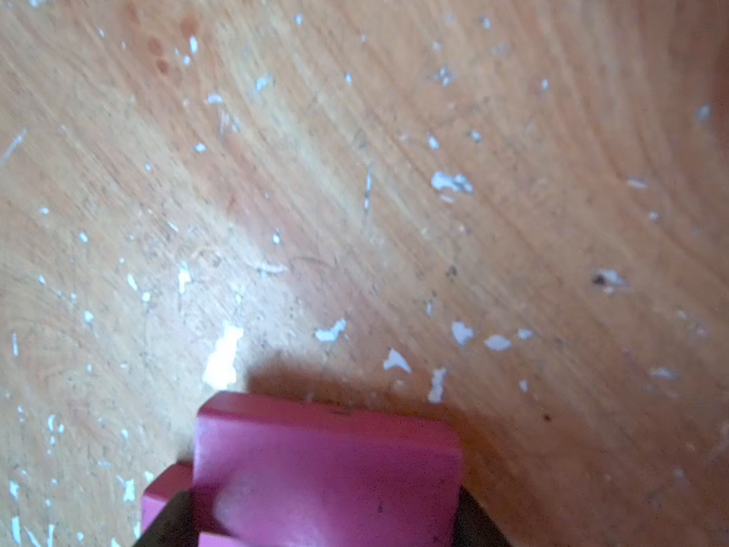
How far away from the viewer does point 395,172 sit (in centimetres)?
9.7

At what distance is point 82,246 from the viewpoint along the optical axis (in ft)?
0.39

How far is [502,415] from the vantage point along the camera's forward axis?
0.10 meters

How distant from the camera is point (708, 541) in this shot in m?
0.09

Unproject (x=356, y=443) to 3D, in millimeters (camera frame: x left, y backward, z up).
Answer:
(2, -83, -34)

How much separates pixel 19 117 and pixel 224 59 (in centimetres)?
7.7

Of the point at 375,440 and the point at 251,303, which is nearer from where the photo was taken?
the point at 375,440

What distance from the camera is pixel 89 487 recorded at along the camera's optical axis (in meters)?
0.13

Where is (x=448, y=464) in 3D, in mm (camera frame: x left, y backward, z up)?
(-17, -83, -38)

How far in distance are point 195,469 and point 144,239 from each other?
2.56 inches

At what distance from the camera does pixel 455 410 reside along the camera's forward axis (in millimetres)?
101

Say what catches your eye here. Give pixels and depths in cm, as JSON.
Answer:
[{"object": "small flat magenta wooden block", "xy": [328, 449], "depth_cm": 8.3}]

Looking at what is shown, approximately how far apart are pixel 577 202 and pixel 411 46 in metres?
0.05

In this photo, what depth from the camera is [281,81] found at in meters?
0.10

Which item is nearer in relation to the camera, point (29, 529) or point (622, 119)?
point (622, 119)

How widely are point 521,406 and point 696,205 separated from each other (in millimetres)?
53

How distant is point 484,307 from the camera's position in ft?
0.32
